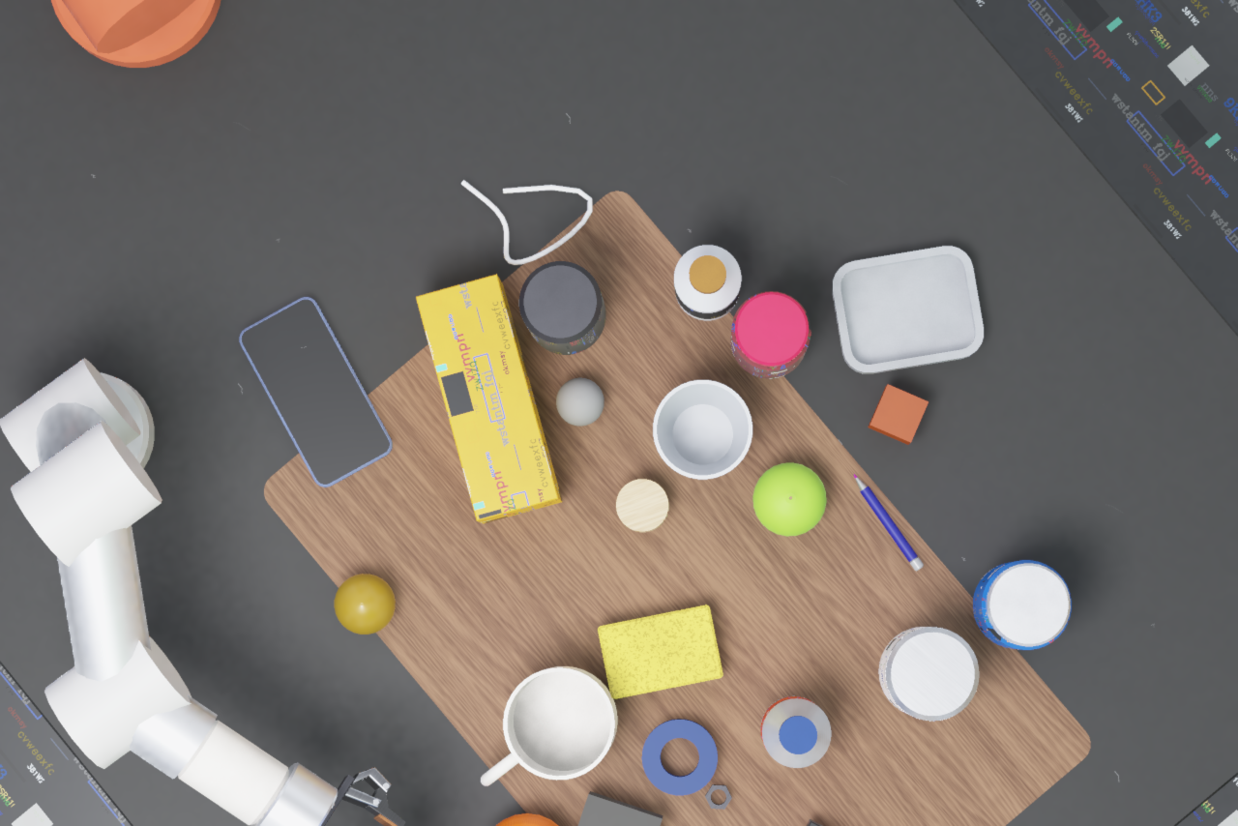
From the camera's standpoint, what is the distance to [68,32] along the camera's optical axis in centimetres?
273.5

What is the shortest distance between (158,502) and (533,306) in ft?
1.151

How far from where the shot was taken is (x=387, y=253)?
274.8cm

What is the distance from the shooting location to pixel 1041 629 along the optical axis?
2602mm

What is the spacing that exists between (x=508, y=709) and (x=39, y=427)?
433mm

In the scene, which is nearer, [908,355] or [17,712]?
[908,355]

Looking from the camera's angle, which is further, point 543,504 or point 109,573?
point 543,504

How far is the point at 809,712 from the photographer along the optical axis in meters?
2.607

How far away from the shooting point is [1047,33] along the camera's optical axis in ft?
11.163

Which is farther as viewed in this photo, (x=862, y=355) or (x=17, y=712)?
(x=17, y=712)

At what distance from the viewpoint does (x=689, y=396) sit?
2691 mm

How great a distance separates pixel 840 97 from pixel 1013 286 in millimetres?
213

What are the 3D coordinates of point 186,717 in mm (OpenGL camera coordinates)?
(-328, -231, -2501)

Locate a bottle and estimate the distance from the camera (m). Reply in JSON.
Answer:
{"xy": [795, 731], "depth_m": 2.580}

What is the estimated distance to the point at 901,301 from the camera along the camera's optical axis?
8.963ft

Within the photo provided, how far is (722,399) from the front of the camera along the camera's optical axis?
2.694 m

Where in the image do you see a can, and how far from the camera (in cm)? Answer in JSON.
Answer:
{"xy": [563, 308], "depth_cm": 261.9}

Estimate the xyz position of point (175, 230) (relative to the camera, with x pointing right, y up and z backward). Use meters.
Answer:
(-0.370, 0.152, -2.754)

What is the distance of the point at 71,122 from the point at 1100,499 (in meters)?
0.913
